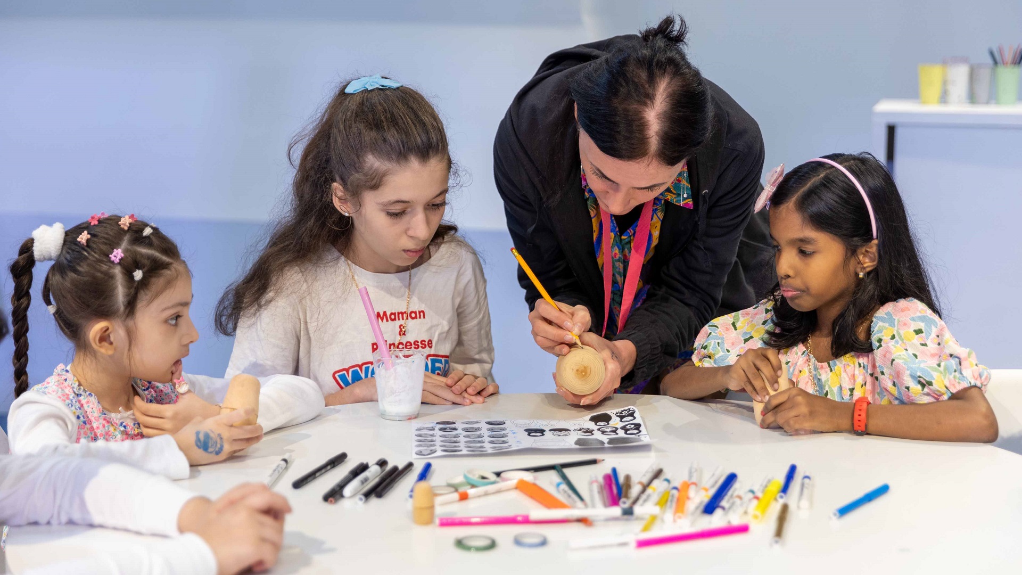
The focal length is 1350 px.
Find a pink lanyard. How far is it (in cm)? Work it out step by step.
Position in the image: (633, 268)
Edges: (605, 335), (644, 204)
Size in the image = √((644 − 605)² + (335 − 204)²) = 137 px
True size ≈ 18.5 cm
Distance = focal length × true size ÷ size in the image = 1350 × 18.5 ÷ 137 = 182.3 cm
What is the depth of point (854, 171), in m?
1.676
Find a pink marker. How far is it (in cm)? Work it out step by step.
Position in the image: (494, 520)
Edges: (436, 521), (573, 520)
Size in the image = √((573 − 436)² + (521 − 520)²) = 137 px
True size ≈ 13.0 cm
Distance = focal length × true size ÷ size in the image = 1350 × 13.0 ÷ 137 = 128.1 cm
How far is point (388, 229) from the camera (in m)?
1.745
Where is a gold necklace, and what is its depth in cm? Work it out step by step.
Position in the image: (407, 298)
Edges: (345, 258), (407, 314)
Size in the image = √((407 − 345)² + (314 − 258)²) = 84 px
True size ≈ 11.5 cm
Distance = focal length × true size ÷ size in the image = 1350 × 11.5 ÷ 84 = 184.8 cm
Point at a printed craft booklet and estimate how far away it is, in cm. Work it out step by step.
Position in the image: (528, 434)
Edges: (412, 440), (645, 428)
Size in the image = √((645 − 412)² + (440 − 428)²) = 233 px
True size ≈ 26.2 cm
Distance = focal length × true size ÷ size in the image = 1350 × 26.2 ÷ 233 = 151.8 cm
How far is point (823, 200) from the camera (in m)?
1.667
